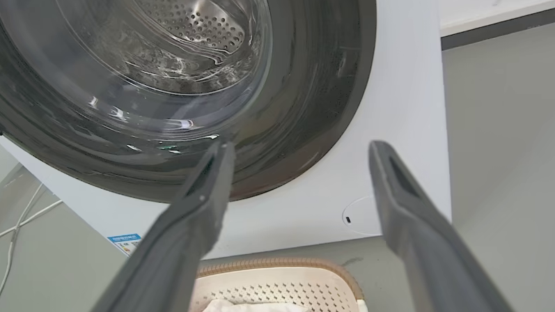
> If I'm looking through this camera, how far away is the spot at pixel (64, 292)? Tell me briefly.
Looks like 84.2 centimetres.
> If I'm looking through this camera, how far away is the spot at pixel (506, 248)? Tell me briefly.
Looks like 53.8 centimetres.
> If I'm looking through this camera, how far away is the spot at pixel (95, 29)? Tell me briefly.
Looks like 43.3 centimetres.
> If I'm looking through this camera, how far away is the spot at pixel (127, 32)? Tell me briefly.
Looks like 43.6 centimetres.
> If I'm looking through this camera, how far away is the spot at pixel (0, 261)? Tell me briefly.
Looks like 103.6 centimetres.
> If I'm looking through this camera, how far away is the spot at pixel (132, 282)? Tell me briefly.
Looks like 7.3 centimetres.
